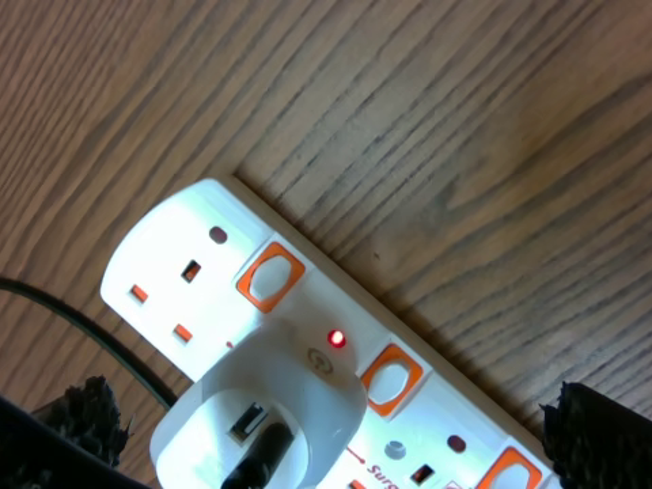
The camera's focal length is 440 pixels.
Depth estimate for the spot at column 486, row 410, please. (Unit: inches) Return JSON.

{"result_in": 6.0}

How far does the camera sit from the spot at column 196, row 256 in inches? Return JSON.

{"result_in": 6.3}

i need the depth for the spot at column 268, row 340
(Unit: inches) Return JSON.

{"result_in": 5.7}

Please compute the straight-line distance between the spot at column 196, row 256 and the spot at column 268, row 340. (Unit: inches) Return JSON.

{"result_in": 1.6}

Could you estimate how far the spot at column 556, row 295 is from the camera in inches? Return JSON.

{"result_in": 6.0}

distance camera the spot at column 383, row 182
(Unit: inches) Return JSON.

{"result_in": 6.3}

